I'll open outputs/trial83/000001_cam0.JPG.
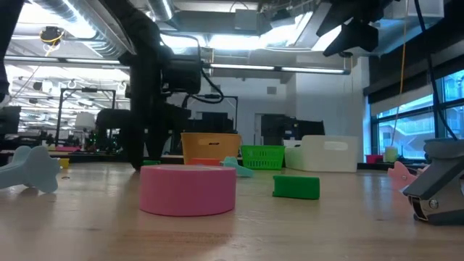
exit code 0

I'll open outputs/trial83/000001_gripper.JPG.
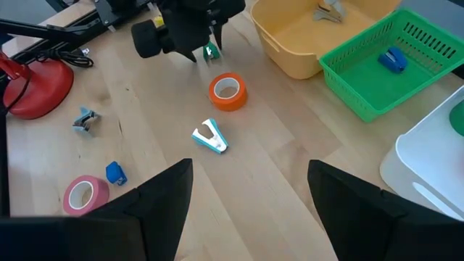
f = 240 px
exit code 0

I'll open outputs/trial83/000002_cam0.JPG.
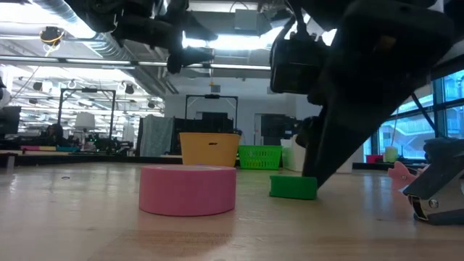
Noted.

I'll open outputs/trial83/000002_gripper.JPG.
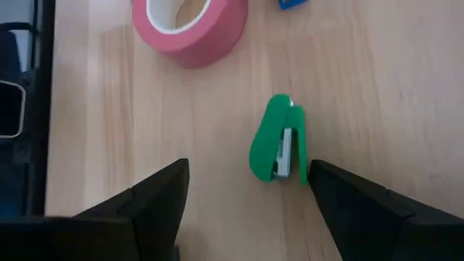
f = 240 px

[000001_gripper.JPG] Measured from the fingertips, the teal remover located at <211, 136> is 0.275 meters away.
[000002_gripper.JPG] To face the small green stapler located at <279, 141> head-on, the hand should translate 0.009 meters to the right and 0.017 meters up.
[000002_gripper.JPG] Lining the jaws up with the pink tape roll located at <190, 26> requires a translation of 0.029 meters to the left and 0.062 meters up.
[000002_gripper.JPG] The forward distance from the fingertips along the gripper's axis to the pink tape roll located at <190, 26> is 0.019 meters.
